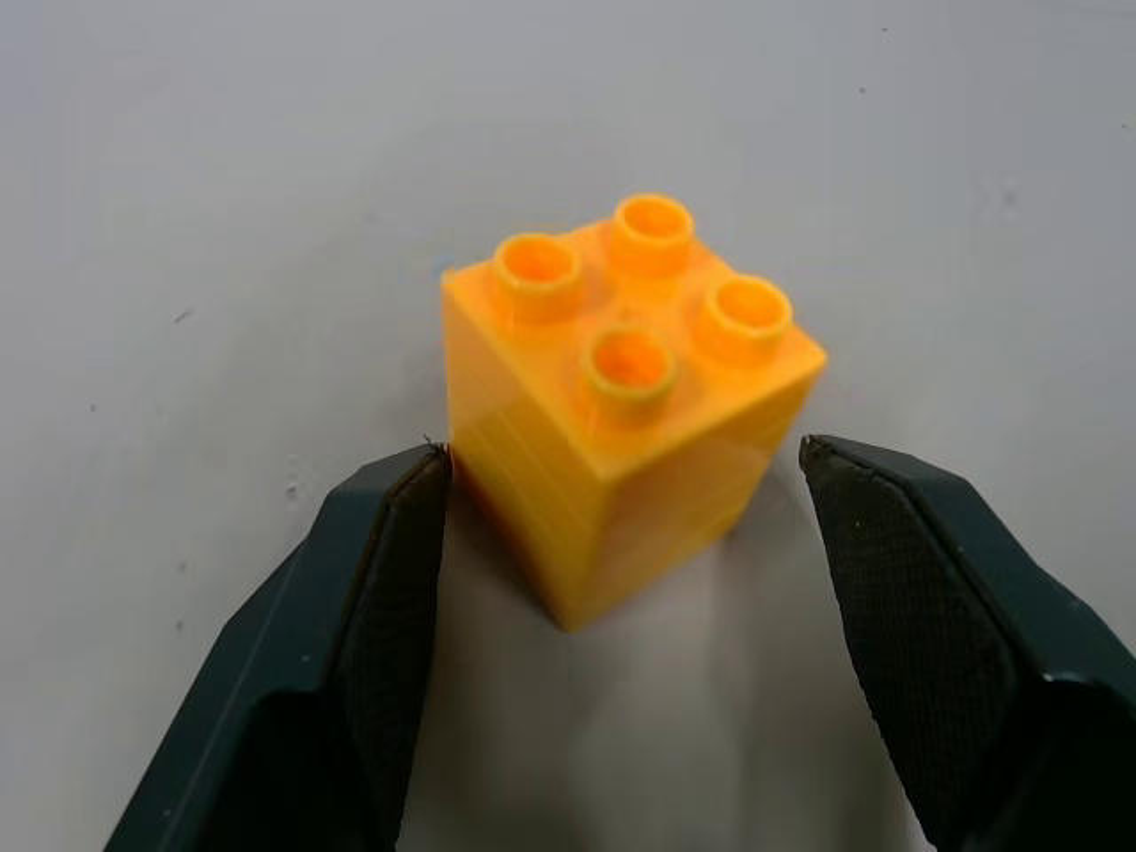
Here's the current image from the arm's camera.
- Looking at the picture, what's the actual width of the yellow-orange cube in inches?
- about 2 inches
